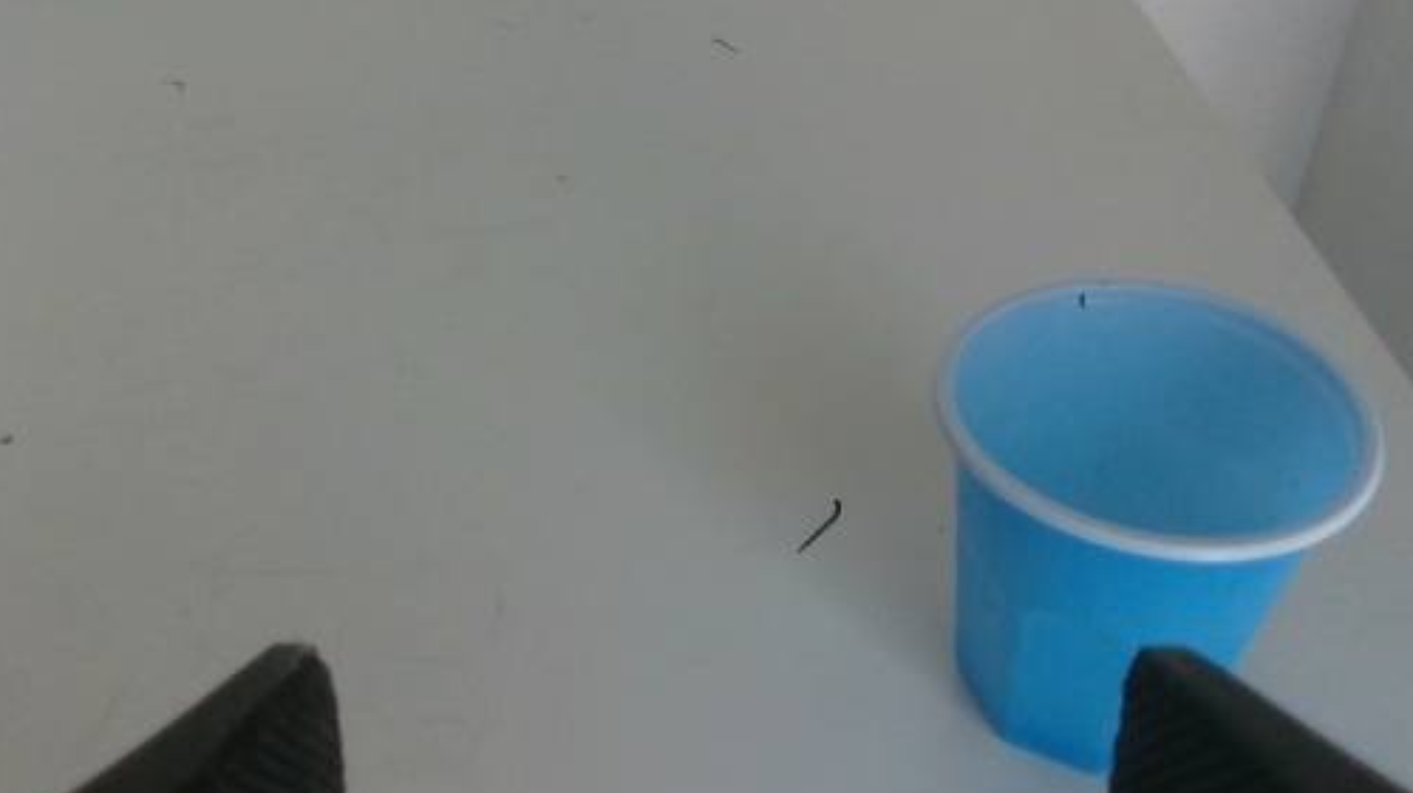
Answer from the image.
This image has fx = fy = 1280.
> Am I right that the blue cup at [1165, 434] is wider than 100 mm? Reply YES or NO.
NO.
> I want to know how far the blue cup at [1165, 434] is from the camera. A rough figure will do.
0.25 m.
